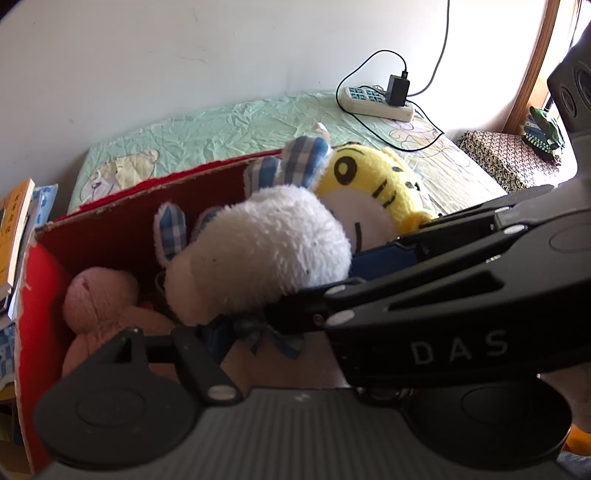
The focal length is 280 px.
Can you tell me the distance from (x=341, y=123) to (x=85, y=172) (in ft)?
1.685

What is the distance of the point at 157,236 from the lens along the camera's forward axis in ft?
0.577

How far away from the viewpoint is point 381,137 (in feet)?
1.624

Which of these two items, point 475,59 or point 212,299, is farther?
point 475,59

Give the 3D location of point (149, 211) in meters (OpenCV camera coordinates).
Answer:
(-0.117, -0.026, 0.182)

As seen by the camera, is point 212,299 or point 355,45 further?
point 355,45

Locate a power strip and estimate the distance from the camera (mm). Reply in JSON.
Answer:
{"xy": [377, 103], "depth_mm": 530}

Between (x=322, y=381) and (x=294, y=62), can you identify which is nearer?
(x=322, y=381)

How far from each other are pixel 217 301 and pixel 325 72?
65.0 cm

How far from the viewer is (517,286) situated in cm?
3.9

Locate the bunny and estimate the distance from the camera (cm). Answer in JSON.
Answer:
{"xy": [259, 251], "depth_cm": 10.1}

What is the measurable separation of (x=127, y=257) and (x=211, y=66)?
1.504 feet

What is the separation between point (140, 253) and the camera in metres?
0.201

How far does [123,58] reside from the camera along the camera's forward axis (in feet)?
1.127

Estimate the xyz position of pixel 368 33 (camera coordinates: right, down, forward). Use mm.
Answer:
(160, -526, 517)

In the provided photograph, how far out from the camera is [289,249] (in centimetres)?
10.3

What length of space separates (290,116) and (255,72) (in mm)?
142

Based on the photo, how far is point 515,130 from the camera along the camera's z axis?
103.1 centimetres

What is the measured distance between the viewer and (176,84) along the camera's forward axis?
44.7 centimetres
